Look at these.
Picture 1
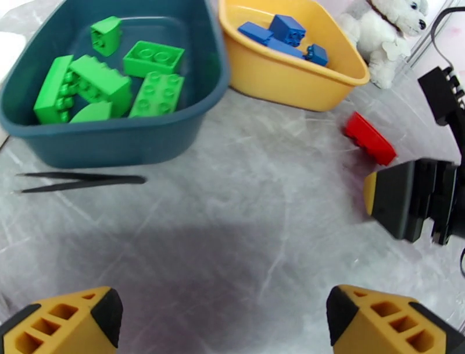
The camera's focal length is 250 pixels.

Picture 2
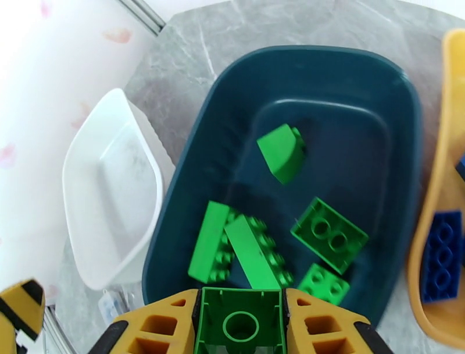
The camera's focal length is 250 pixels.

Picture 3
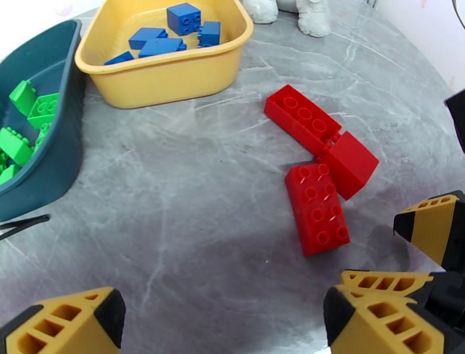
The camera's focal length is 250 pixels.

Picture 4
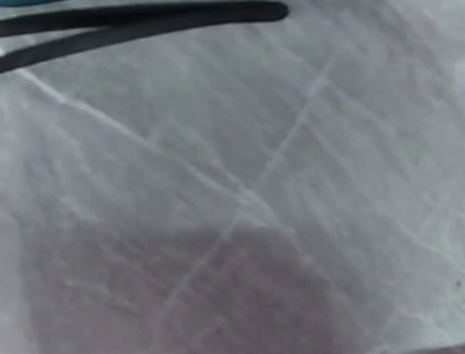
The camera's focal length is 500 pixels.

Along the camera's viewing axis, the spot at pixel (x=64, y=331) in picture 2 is 0.307 m out.
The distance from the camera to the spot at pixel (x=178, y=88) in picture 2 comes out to 0.321 m.
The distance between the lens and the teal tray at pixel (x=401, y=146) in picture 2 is 0.148 m.
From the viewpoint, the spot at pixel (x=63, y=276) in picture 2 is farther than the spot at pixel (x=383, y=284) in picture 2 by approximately 0.236 m.
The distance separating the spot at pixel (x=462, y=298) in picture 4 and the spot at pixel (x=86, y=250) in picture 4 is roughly 0.092 m.
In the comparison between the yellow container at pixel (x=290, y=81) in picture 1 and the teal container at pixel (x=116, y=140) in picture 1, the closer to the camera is the teal container.
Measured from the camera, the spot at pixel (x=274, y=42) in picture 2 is 0.269 m away.
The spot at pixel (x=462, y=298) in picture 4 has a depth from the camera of 0.111 m.
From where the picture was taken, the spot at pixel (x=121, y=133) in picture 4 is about 0.118 m away.
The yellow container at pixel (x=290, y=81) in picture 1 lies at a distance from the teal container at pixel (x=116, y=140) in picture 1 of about 0.150 m.
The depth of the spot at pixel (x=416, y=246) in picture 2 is 0.096 m.
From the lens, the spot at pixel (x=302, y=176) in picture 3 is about 0.166 m away.
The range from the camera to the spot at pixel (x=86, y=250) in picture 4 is 0.114 m.
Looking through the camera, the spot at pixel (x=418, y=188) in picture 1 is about 0.135 m away.
